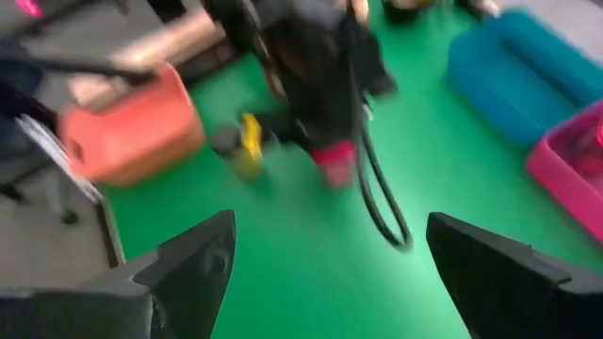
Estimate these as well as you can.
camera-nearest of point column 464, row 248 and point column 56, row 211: Point column 464, row 248
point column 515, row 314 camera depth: 0.068 m
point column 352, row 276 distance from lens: 0.420 m
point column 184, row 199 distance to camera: 0.504 m
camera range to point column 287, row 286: 0.428 m
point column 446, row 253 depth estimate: 0.095 m
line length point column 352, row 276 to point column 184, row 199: 0.296 m
